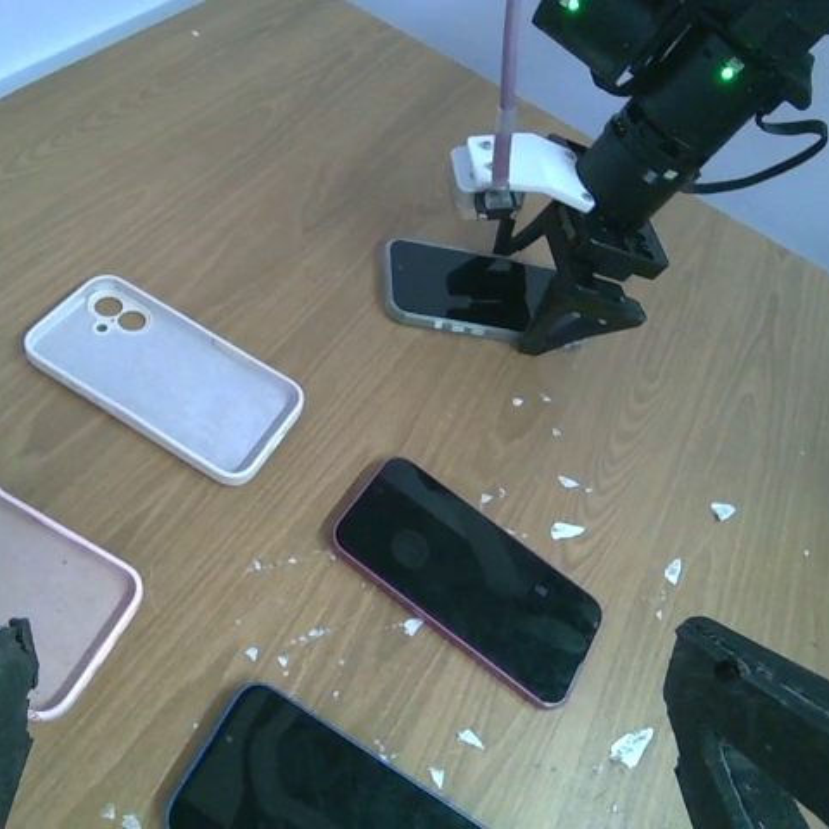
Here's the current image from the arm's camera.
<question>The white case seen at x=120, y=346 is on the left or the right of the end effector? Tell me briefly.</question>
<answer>My answer: left.</answer>
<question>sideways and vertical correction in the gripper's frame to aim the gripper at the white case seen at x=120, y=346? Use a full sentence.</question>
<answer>It's 5.1 in left and 2.3 in down in the gripper's frame.</answer>
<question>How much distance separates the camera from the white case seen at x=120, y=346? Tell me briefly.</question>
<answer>About 15.6 in.</answer>
